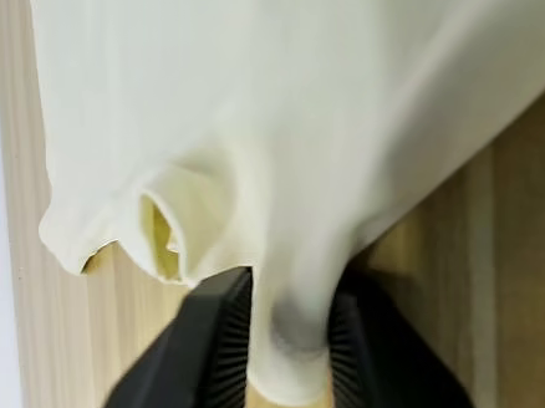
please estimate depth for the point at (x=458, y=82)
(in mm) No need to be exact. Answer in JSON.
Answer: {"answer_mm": 74}
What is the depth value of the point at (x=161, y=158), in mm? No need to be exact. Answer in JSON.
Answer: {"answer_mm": 159}
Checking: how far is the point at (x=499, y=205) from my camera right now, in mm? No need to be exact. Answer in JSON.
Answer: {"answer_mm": 73}
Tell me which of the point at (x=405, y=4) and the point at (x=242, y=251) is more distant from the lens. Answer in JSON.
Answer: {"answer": "point at (x=242, y=251)"}
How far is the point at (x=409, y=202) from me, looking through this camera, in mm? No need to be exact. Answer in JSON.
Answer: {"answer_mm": 81}
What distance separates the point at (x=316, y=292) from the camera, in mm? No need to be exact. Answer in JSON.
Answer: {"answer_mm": 84}
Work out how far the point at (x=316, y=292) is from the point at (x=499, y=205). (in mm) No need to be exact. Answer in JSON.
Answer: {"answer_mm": 41}
